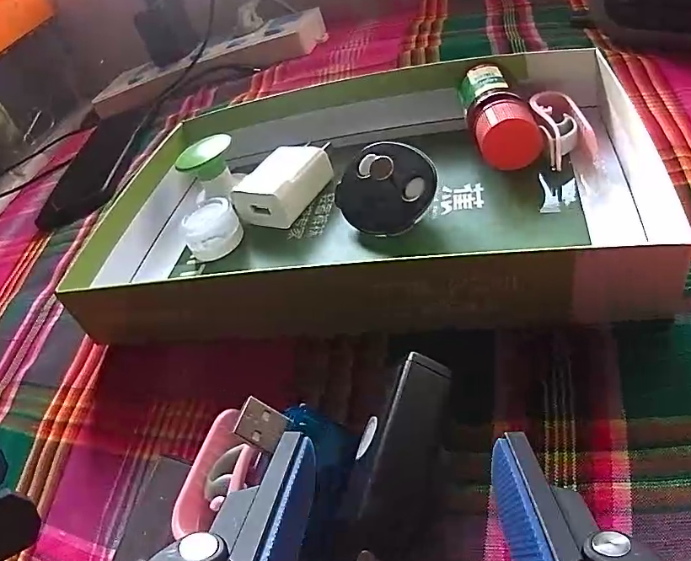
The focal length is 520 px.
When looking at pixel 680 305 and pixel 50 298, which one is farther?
pixel 50 298

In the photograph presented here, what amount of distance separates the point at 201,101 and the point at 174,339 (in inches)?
11.42

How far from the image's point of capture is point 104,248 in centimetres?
23.1

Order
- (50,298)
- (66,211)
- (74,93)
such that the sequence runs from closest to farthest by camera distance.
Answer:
(50,298) → (66,211) → (74,93)

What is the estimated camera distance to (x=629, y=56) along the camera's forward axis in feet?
0.93

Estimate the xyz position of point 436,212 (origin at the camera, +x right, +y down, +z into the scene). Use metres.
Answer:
(0.038, -0.029, 0.217)

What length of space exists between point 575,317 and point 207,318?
5.14 inches

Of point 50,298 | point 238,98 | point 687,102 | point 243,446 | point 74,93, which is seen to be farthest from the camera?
point 74,93

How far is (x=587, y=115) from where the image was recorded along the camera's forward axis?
0.781 feet

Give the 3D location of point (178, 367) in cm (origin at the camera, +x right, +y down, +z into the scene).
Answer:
(-6.9, 3.5, 20.2)

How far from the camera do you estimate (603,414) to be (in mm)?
134

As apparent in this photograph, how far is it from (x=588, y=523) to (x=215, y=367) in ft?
0.50

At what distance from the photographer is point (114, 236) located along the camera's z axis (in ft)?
0.79

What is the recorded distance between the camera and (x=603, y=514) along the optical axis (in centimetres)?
11.4

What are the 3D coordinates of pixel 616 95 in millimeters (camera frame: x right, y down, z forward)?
(118, -85, 197)

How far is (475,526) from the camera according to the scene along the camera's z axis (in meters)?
0.12

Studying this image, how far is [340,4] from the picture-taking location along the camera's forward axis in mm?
501

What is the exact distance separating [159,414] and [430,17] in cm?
40.5

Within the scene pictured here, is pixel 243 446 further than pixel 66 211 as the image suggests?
No

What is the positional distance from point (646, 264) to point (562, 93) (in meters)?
0.14

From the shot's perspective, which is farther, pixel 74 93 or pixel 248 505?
pixel 74 93

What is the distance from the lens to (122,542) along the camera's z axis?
14.3 centimetres

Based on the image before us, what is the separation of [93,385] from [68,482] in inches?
1.89
